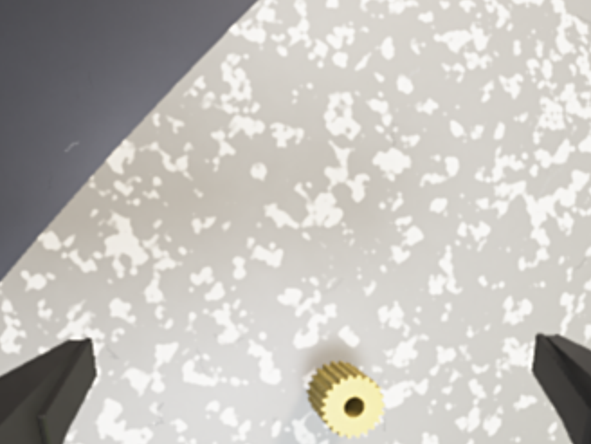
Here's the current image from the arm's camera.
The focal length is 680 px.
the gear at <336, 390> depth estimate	196 mm
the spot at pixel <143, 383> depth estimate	206 mm
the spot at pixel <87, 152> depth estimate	203 mm
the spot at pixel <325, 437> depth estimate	218 mm
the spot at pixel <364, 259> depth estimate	219 mm
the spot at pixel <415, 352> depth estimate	224 mm
